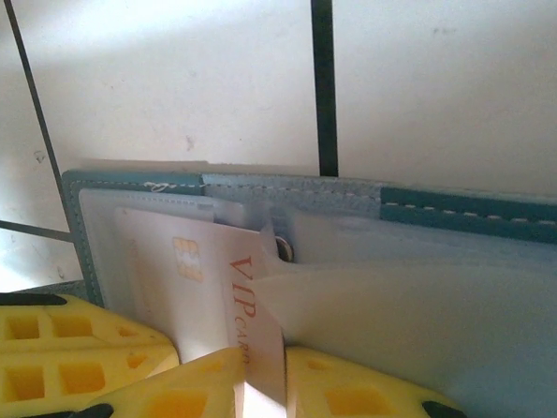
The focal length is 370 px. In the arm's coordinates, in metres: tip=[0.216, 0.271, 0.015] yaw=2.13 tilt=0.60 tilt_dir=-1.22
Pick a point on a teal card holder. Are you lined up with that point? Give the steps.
Teal card holder: at (463, 209)
Where the gripper would land if lowered vertically: (265, 365)
Offset right in the picture ~ 0.038 m
Offset up in the picture ~ 0.046 m
Picture right, in the arm's axes = (cos(yaw), sin(yaw)) = (cos(2.13), sin(2.13)) = (-0.531, 0.848)
Picture up, in the arm's axes = (-sin(yaw), cos(yaw)) = (-0.848, -0.531)
Move = offset right * picture right + offset up * picture up = 0.038 * (-0.531, 0.848) + 0.046 * (-0.848, -0.531) = (-0.059, 0.008) m
Goal = tip + move = (0.216, 0.271) + (-0.059, 0.008) = (0.157, 0.279) m
Length of the move = sqrt((-0.059)**2 + 0.008**2) = 0.060 m
Lined up (within 0.02 m)? 0.060 >= 0.02, so no
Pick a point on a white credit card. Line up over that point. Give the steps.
White credit card: at (193, 300)
Where the gripper would land if lowered vertically: (265, 365)
Offset right in the picture ~ -0.021 m
Offset up in the picture ~ 0.013 m
Picture right, in the arm's axes = (cos(yaw), sin(yaw)) = (cos(2.13), sin(2.13)) = (-0.531, 0.848)
Picture up, in the arm's axes = (-sin(yaw), cos(yaw)) = (-0.848, -0.531)
Move = offset right * picture right + offset up * picture up = -0.021 * (-0.531, 0.848) + 0.013 * (-0.848, -0.531) = (0.000, -0.025) m
Goal = tip + move = (0.216, 0.271) + (0.000, -0.025) = (0.216, 0.246) m
Length of the move = sqrt(0.000**2 + (-0.025)**2) = 0.025 m
Lined up before moving (within 0.02 m)? 0.025 >= 0.02, so no
